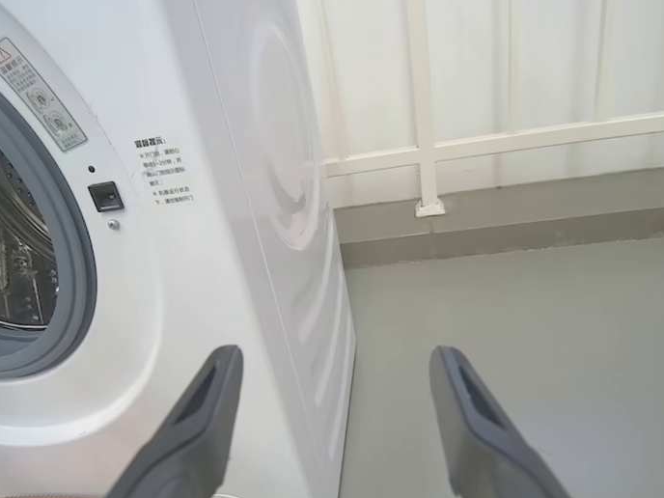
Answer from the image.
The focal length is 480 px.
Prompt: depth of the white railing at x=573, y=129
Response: 102.0 cm

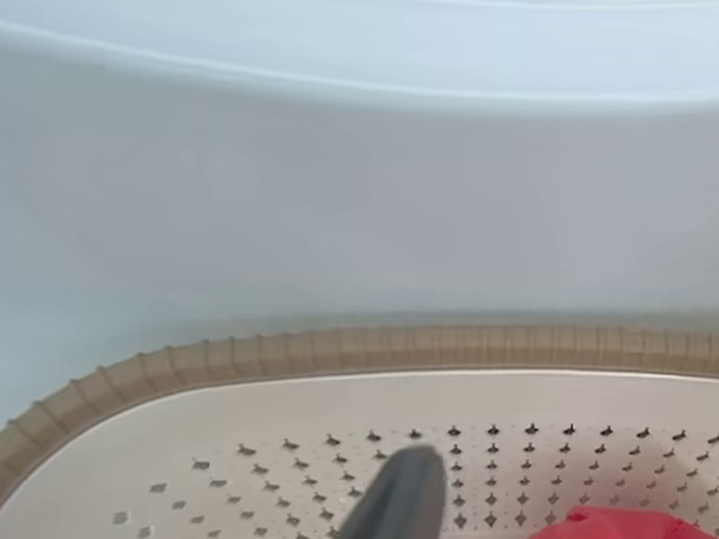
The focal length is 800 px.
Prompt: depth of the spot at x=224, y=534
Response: 26.3 cm

